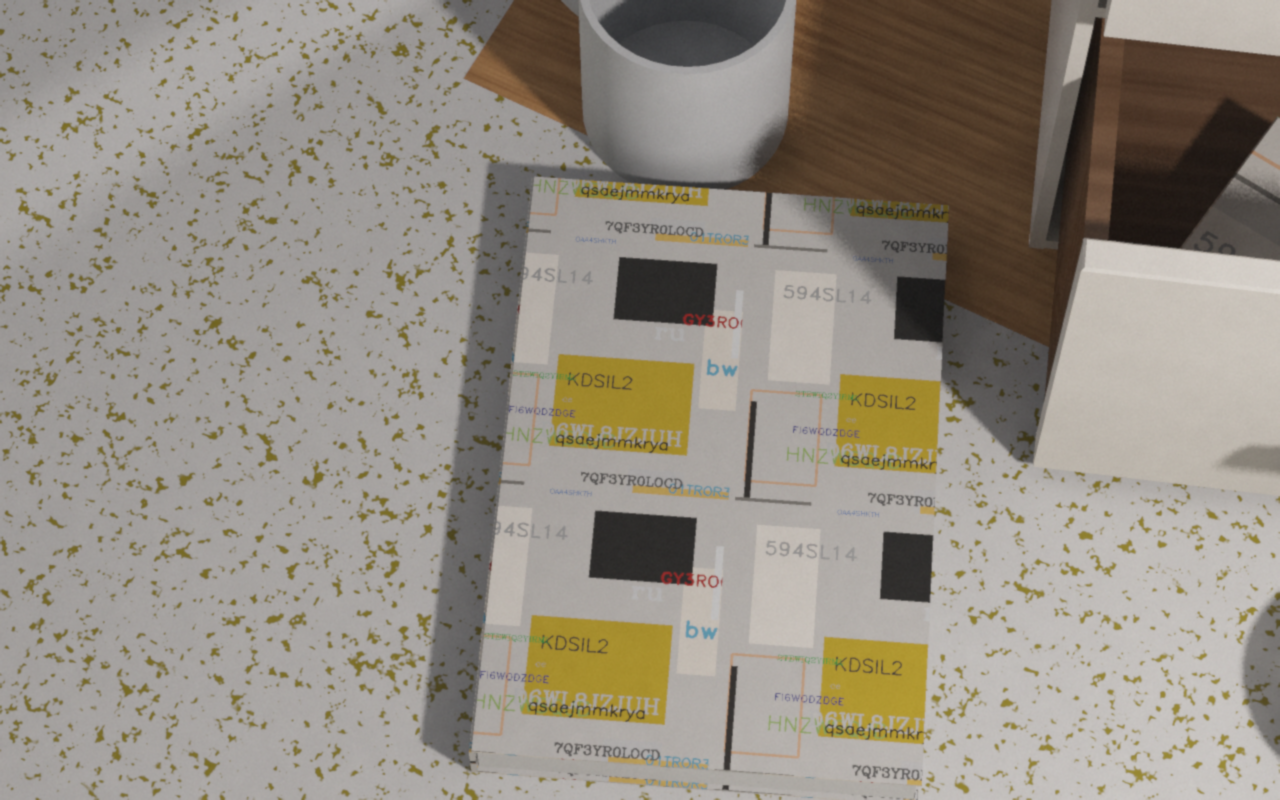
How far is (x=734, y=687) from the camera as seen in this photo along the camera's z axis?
113.7 centimetres

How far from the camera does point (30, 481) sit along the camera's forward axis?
3.921 feet

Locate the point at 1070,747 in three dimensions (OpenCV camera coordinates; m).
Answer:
(0.149, 0.120, 1.149)

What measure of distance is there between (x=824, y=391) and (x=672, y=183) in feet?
0.35

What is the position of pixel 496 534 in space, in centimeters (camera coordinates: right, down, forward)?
(-5.0, 4.7, 116.2)

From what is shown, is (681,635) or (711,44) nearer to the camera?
(681,635)

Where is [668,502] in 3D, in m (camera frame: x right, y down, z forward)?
(0.010, 0.036, 1.167)

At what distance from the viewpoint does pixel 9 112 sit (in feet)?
4.14

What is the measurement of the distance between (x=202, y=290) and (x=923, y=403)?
0.27 meters

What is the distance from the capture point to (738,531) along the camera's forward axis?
116.2 cm

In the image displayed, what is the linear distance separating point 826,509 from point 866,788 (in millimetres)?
100

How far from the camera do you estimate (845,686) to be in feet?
3.73

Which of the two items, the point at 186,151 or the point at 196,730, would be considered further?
the point at 186,151

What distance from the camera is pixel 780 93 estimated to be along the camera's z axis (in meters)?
1.22

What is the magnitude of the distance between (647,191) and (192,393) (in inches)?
7.18

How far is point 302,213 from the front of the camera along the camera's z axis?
124.3cm

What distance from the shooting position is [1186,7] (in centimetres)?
105.8

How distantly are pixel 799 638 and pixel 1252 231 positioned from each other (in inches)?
8.85

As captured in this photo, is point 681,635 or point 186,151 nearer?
point 681,635

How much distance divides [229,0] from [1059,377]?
37.2 cm

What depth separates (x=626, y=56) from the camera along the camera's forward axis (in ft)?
3.84
